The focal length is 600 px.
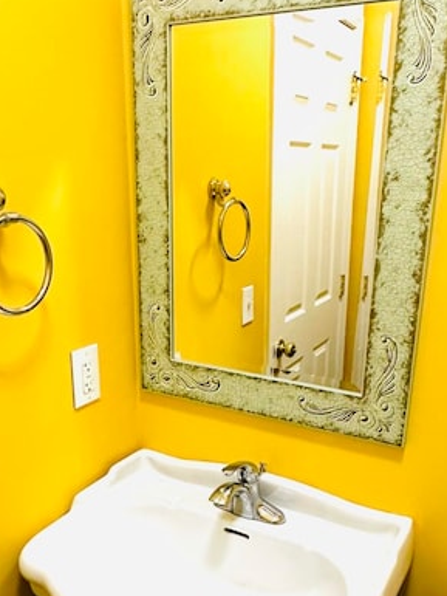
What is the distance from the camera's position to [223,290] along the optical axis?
1.29 meters

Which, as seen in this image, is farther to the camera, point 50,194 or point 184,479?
point 184,479

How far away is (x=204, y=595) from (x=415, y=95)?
994 millimetres

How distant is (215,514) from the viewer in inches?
47.9

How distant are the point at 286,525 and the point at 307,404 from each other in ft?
0.81

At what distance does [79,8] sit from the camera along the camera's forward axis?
3.79 feet

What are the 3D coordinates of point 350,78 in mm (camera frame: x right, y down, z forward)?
(214, -362, 1075)

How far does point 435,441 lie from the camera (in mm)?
1080

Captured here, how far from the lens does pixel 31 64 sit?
41.9 inches

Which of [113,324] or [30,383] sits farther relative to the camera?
[113,324]

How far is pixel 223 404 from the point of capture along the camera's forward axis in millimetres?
1277

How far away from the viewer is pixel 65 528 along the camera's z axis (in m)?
1.13

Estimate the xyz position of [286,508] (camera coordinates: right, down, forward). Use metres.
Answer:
(0.13, 0.45, 1.21)

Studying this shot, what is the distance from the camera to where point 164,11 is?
1.21 metres

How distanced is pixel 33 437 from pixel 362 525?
26.1 inches

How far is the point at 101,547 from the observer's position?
3.75 ft

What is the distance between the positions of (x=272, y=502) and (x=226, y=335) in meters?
0.37

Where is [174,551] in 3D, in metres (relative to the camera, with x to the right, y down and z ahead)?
(-0.11, 0.55, 1.22)

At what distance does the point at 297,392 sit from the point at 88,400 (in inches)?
17.2

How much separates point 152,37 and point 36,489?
2.97 ft
